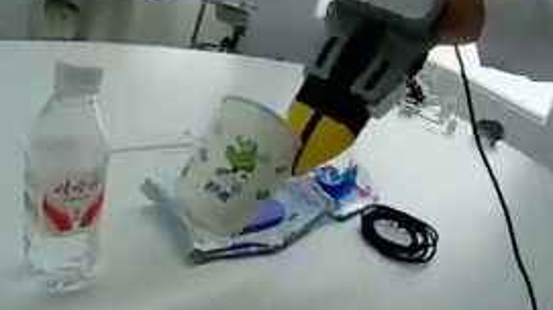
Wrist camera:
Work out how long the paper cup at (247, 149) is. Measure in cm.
8.7 centimetres.
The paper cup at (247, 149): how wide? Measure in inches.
2.3 inches.
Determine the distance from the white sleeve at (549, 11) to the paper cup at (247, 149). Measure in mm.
257 millimetres.
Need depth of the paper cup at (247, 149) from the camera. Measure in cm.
27.1 centimetres.
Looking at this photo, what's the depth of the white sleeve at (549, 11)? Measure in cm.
24.1 centimetres.
